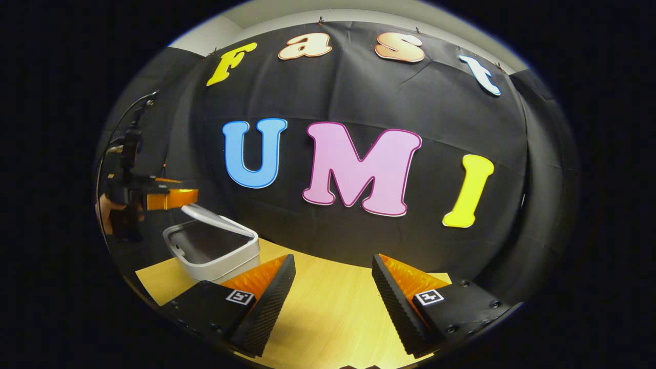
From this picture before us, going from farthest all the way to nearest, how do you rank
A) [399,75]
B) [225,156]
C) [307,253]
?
1. [307,253]
2. [225,156]
3. [399,75]

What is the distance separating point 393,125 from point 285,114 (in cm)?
36.5

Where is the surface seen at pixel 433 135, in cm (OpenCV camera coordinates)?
(31.9, -18.7, 40.9)

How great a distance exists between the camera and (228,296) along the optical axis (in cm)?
5.7

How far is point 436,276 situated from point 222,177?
1141 mm

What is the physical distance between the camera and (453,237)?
48.0 cm

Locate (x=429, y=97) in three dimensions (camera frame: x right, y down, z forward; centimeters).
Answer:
(32.7, -33.9, 38.4)

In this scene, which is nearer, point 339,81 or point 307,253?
point 339,81

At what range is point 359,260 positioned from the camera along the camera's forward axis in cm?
63.6

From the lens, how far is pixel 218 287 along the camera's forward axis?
63 mm

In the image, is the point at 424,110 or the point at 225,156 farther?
the point at 225,156

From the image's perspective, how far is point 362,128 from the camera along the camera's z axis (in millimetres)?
460

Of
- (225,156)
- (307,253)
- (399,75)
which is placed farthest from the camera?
(307,253)

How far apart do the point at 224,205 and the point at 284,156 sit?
46.6 centimetres

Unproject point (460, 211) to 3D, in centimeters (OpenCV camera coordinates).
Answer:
(46.6, 9.0, 44.3)

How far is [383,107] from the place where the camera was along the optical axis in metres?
0.431

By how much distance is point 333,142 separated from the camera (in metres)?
0.487

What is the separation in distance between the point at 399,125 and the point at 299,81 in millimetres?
398

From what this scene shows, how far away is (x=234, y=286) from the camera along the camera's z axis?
0.253 ft

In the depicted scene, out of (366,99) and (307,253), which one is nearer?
(366,99)

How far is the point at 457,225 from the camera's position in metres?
0.461

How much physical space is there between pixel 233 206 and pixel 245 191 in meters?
0.141

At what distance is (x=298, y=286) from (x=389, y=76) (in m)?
0.909
